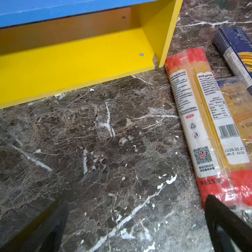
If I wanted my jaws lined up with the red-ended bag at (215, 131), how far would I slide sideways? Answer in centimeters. Right 13.3 cm
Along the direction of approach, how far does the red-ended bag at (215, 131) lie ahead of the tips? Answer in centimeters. About 13.8 cm
